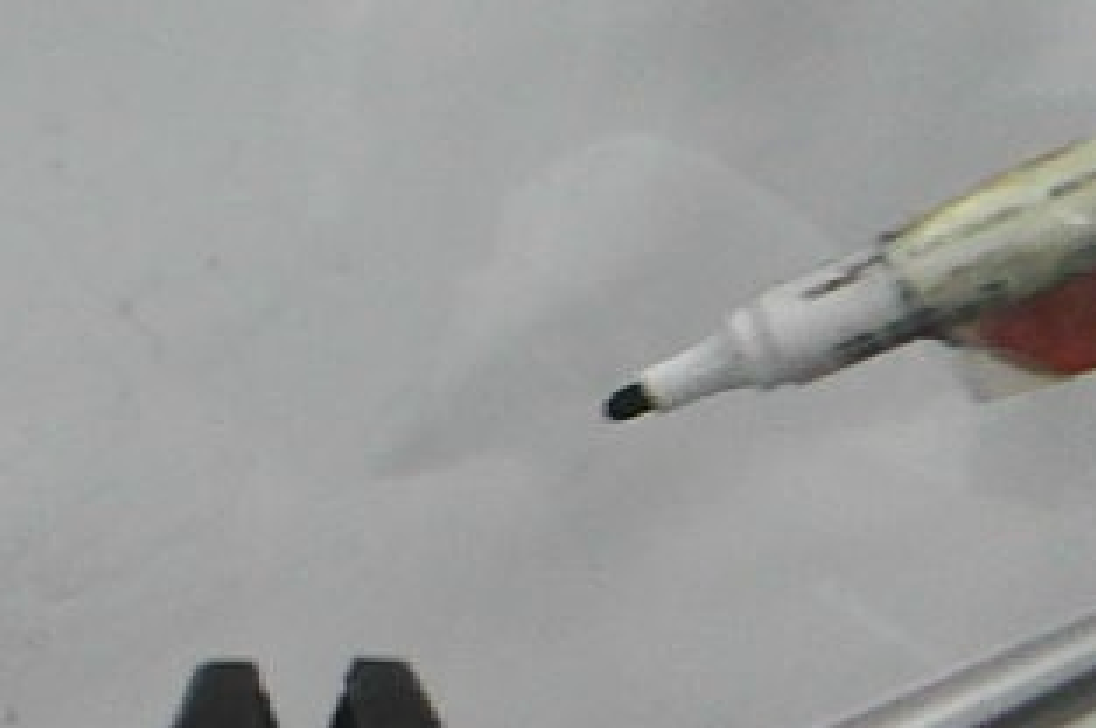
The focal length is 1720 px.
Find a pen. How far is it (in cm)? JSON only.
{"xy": [1059, 215], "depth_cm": 23.2}
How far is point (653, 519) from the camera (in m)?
0.334
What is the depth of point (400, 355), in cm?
26.9
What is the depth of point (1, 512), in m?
0.228
